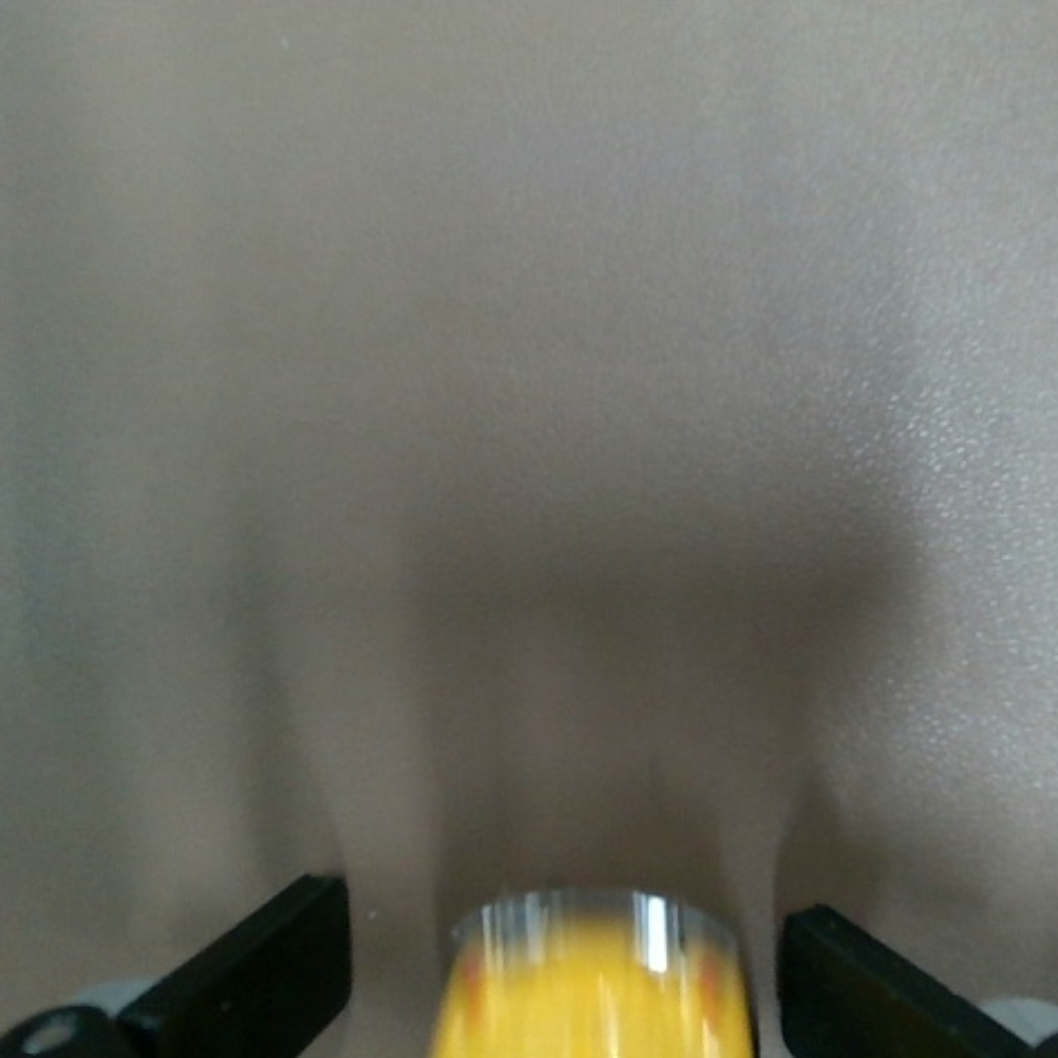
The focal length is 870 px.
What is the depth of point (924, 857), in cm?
12.5
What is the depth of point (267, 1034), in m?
0.123
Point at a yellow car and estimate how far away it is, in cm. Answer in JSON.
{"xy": [573, 983], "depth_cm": 11.1}
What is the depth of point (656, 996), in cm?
10.9
